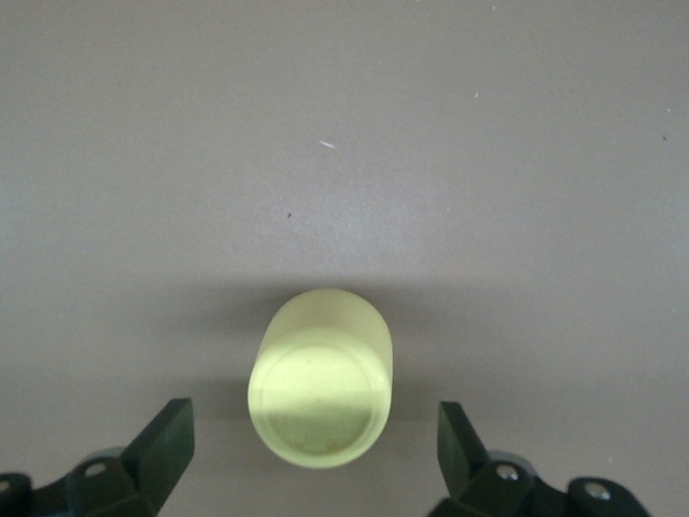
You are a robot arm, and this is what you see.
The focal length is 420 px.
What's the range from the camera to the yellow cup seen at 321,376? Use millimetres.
161 millimetres

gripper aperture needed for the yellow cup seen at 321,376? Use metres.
0.055 metres

